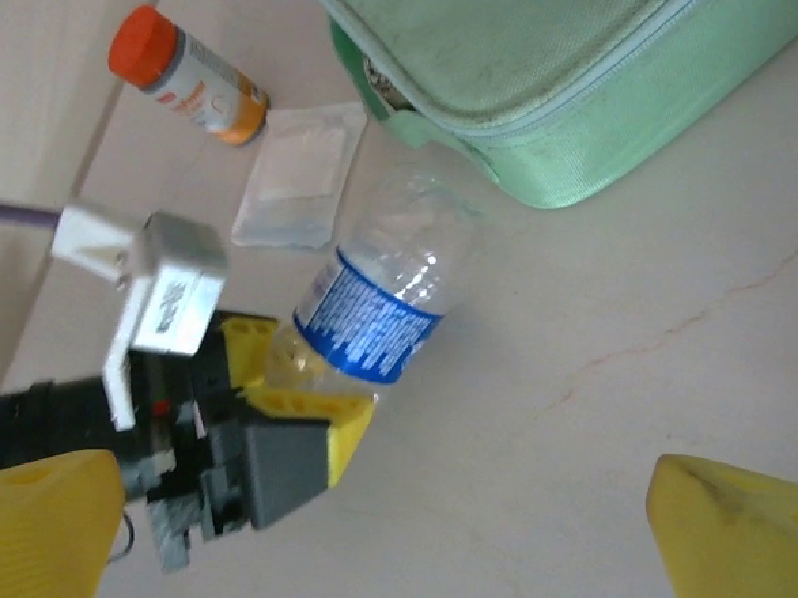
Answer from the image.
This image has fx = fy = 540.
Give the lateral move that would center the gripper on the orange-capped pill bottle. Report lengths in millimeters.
left by 150 millimetres
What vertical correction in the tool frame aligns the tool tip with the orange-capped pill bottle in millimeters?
up by 52 millimetres
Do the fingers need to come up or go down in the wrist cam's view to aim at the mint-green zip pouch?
up
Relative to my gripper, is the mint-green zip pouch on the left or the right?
right
